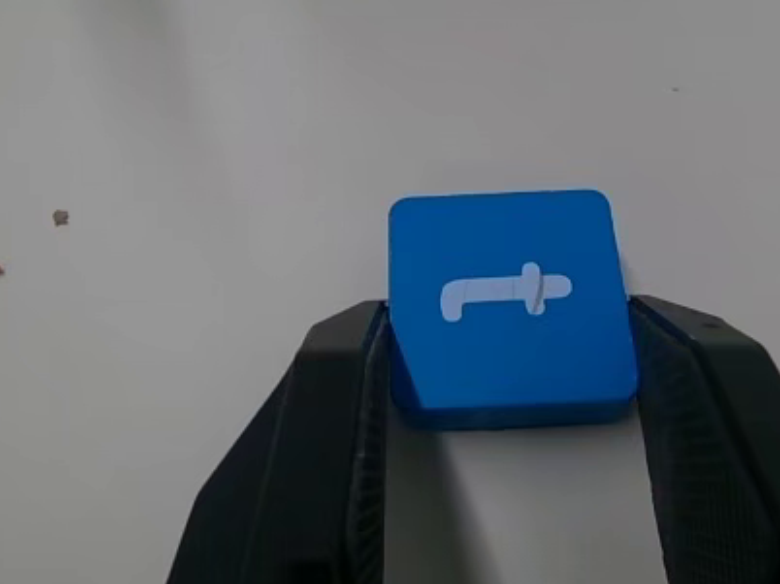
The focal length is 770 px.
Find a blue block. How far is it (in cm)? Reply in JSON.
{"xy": [509, 299], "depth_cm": 9.9}
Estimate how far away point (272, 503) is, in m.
0.063
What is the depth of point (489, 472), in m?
0.112
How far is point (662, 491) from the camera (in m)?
0.086
